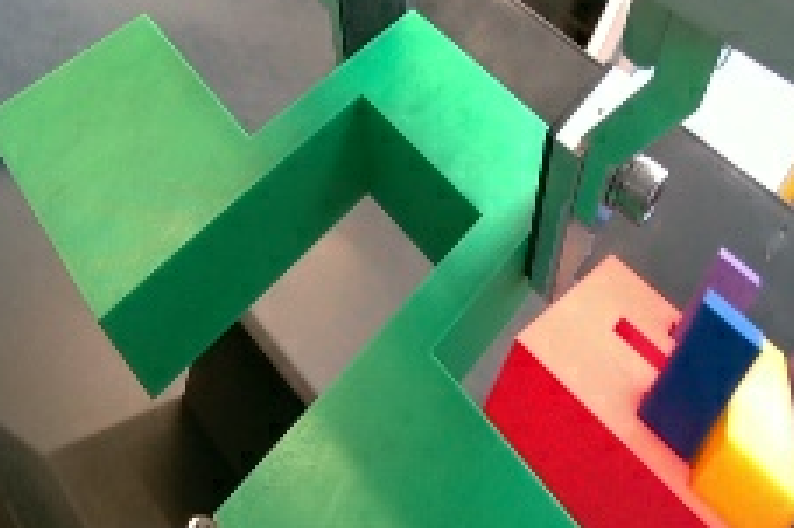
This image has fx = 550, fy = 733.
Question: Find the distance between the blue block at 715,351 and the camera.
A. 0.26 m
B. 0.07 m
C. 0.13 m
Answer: A.

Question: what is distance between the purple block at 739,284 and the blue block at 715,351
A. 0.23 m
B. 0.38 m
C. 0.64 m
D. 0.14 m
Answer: D.

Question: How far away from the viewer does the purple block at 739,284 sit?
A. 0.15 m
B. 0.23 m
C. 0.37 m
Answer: C.

